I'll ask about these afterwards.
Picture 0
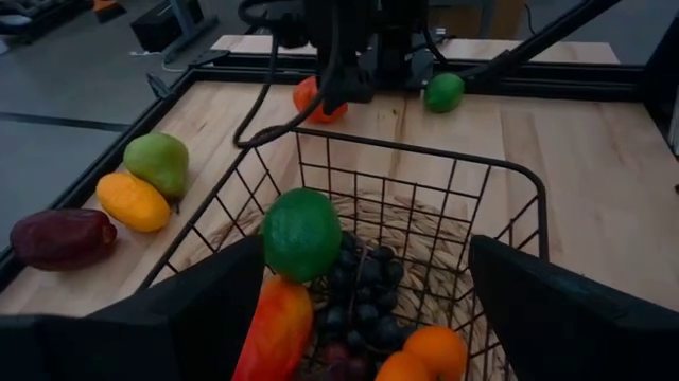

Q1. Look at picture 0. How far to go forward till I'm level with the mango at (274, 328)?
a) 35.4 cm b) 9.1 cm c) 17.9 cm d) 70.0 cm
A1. b)

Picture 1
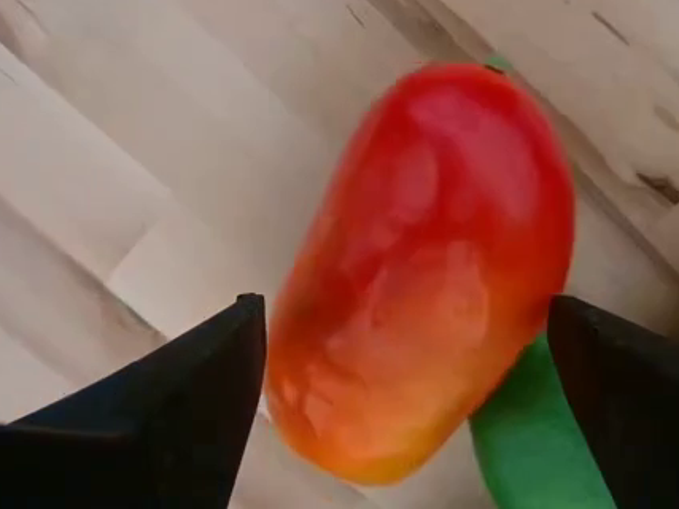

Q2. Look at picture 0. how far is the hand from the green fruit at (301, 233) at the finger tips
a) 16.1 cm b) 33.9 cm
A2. a)

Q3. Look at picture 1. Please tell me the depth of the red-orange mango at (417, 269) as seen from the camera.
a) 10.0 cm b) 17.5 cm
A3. a)

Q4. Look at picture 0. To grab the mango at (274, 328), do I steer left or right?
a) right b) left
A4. b)

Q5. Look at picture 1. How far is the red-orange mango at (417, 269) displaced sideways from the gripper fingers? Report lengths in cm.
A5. 0.1 cm to the left

